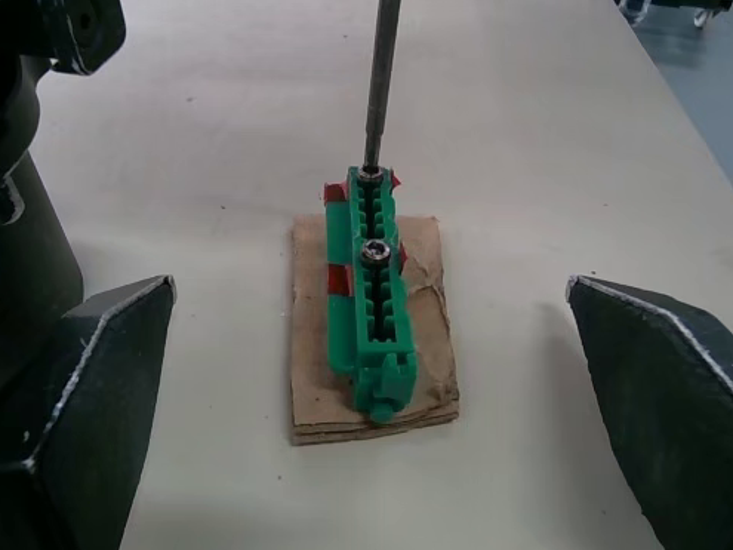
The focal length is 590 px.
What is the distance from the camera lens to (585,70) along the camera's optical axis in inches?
6.68

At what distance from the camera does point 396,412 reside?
0.295ft

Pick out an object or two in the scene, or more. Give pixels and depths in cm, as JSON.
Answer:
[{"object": "green screw holder", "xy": [369, 294], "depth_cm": 9.3}]

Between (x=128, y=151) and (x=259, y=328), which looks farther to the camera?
(x=128, y=151)

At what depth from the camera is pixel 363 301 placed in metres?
0.090

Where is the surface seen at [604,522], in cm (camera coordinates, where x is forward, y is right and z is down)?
(8.4, 3.3, 3.4)

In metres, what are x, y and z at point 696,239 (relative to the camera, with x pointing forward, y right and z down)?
(0.124, 0.068, -0.008)

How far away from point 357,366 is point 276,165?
6.4 cm

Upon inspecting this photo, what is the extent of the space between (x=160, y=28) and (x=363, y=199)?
0.115 metres

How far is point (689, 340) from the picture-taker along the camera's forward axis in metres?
0.074

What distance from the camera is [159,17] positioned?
181mm

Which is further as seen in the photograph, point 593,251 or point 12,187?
point 593,251

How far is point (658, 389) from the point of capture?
7.8 cm

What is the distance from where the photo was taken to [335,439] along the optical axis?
88 mm

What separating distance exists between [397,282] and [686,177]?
0.281 ft

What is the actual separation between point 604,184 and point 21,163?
117 millimetres

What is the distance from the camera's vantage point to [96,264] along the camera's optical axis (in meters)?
0.110

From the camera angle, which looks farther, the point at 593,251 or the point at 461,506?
the point at 593,251
